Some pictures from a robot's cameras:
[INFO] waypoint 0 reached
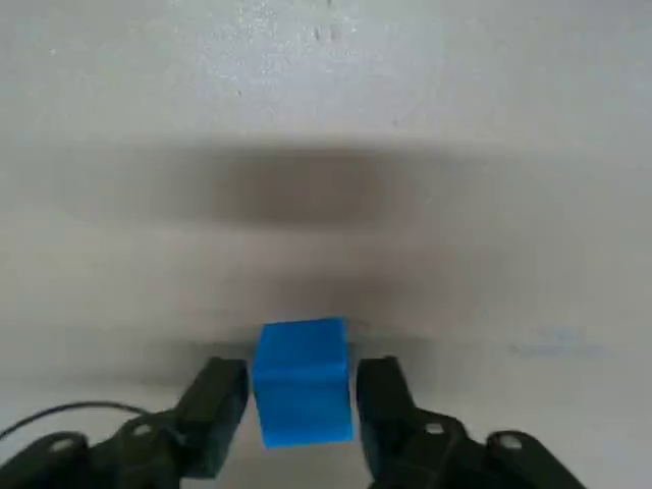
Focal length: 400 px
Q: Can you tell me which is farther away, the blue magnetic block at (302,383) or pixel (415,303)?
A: Looks like pixel (415,303).
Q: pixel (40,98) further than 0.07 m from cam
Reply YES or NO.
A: YES
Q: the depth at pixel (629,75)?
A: Its depth is about 0.140 m.
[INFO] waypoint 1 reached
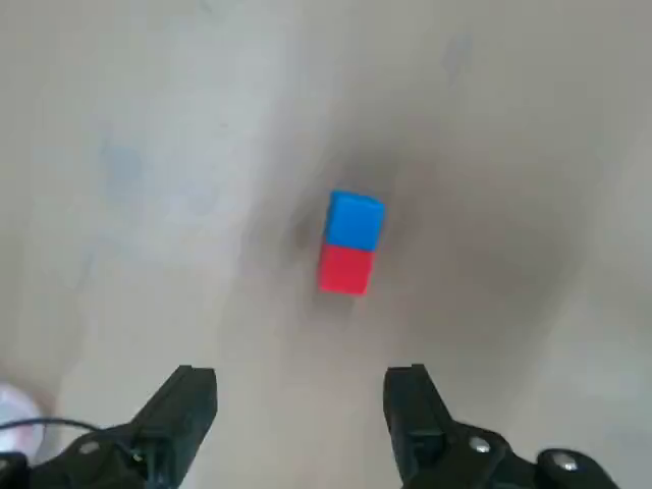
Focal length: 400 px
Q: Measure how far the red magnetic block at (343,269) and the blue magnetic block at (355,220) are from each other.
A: 0.035 m
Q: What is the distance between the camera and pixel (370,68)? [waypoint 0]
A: The camera is 0.138 m from pixel (370,68).
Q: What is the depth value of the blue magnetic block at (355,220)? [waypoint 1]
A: The depth is 0.269 m.
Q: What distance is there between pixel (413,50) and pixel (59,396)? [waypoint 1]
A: approx 0.392 m
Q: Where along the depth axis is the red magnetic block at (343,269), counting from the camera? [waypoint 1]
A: Its depth is about 0.277 m.
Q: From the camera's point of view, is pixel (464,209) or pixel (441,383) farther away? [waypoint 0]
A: Pixel (441,383) is the more distant one.
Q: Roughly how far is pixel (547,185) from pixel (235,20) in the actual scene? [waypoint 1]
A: Roughly 0.269 m in a straight line.
